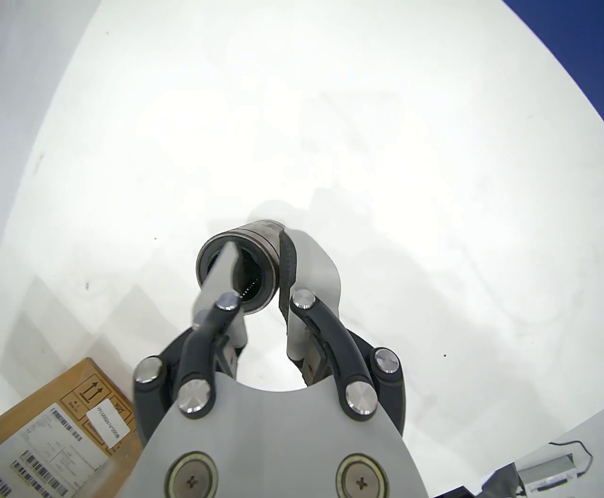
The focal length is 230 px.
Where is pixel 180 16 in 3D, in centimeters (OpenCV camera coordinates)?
(-8.8, -18.8, 17.2)

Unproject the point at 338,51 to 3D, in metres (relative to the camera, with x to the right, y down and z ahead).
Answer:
(0.036, -0.141, 0.157)

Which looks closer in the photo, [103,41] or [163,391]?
[163,391]

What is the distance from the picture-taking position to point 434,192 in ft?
0.539

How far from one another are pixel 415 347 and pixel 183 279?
22.4cm

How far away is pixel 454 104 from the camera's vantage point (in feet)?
0.491

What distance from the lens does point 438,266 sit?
17.4cm

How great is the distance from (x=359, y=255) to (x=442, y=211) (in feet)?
0.233

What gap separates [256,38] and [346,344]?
21.7cm

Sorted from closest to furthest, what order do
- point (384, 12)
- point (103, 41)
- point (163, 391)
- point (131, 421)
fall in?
point (163, 391)
point (384, 12)
point (103, 41)
point (131, 421)

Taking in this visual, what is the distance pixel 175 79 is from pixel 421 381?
340 millimetres

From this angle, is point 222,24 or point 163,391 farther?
point 222,24

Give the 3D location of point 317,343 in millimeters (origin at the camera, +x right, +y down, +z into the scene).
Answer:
(10, 35, 79)

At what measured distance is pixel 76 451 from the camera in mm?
208

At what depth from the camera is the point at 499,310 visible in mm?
170

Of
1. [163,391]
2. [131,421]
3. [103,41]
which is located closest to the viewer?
[163,391]

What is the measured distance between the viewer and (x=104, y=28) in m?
0.184

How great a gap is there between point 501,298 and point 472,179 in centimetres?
9.8

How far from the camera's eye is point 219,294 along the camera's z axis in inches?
3.75

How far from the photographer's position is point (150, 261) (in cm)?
23.0

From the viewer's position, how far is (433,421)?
0.658 ft

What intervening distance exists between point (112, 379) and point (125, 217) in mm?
214
